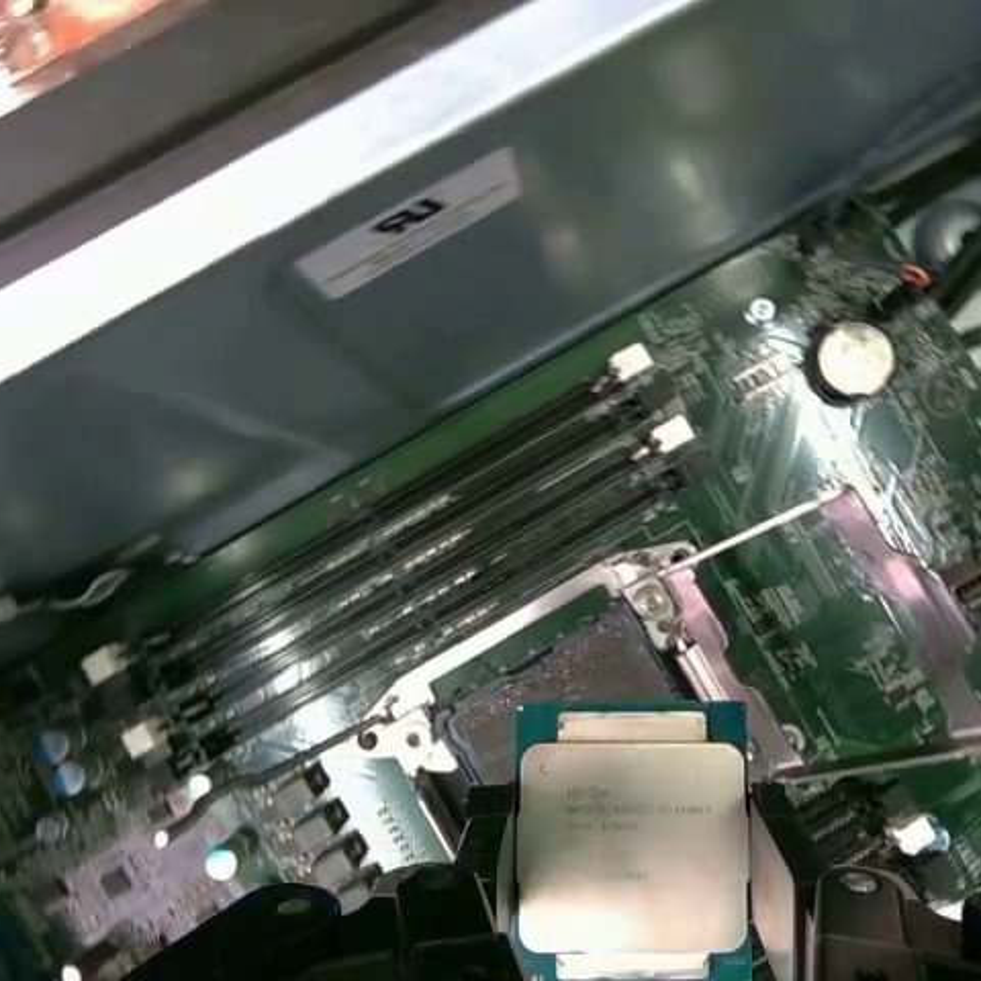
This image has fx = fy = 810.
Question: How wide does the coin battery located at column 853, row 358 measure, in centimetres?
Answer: Approx. 2.5 centimetres

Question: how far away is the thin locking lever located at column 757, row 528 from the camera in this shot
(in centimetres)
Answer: Approx. 21.5 centimetres

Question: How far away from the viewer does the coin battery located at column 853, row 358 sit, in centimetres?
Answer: Approx. 21.1 centimetres

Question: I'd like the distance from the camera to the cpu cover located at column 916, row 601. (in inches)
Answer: Approx. 8.5 inches

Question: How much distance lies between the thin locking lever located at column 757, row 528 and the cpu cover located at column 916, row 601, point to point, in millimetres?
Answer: Approx. 47 millimetres

